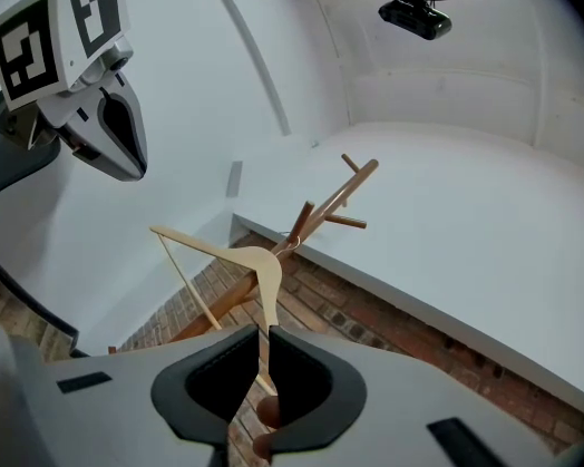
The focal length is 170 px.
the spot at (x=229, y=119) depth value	0.847 metres.
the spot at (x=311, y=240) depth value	0.573 metres.
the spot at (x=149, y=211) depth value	0.684 metres.
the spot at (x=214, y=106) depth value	0.769 metres.
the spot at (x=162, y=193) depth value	0.717 metres.
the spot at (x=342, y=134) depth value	1.400 metres.
